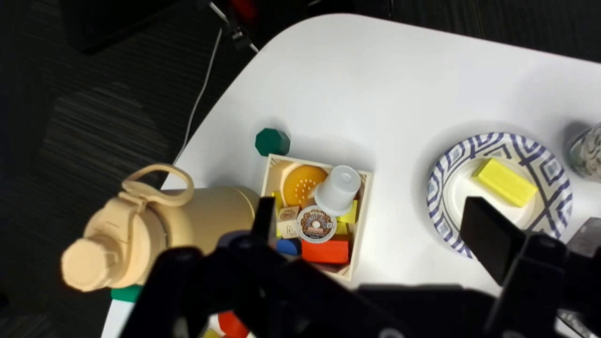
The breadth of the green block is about 34 mm.
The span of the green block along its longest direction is 48 mm.
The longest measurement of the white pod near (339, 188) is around 61 mm.
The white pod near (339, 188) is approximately 40 mm in width.
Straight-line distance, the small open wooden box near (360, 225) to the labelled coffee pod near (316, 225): 56 mm.
